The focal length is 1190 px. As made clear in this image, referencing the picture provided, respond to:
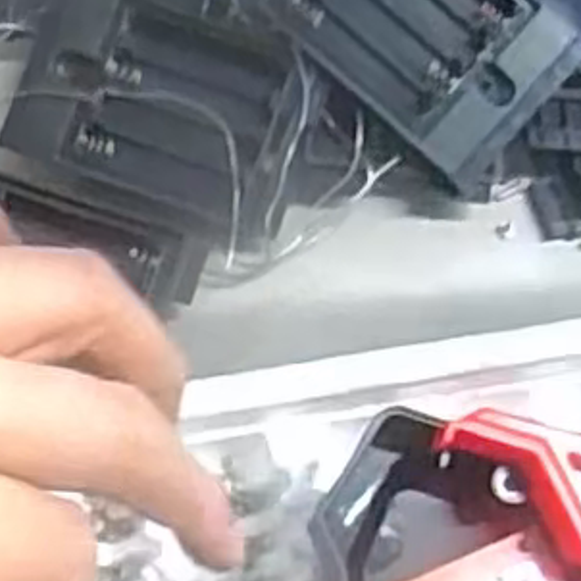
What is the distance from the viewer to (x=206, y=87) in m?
0.339

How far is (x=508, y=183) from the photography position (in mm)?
352

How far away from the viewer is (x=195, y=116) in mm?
337

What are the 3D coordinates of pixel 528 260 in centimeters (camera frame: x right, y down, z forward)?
(6.8, -0.9, 34.5)

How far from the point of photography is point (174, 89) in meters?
0.339

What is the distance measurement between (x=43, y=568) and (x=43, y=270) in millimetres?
48

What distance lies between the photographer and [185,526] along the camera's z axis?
21.3 cm

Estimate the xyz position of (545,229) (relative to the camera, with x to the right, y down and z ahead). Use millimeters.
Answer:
(73, -18, 346)

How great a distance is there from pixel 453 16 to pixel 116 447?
0.640ft

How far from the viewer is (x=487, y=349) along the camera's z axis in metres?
0.290

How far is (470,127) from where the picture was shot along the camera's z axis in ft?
1.092

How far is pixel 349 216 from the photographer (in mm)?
343

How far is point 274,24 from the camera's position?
0.335m

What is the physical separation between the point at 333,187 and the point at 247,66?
0.142 ft

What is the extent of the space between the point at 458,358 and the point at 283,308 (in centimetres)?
6.5

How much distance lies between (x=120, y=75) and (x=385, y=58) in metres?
0.076

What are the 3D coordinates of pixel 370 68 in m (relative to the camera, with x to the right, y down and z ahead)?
(0.023, -0.064, 0.340)

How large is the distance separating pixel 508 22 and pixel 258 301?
105mm
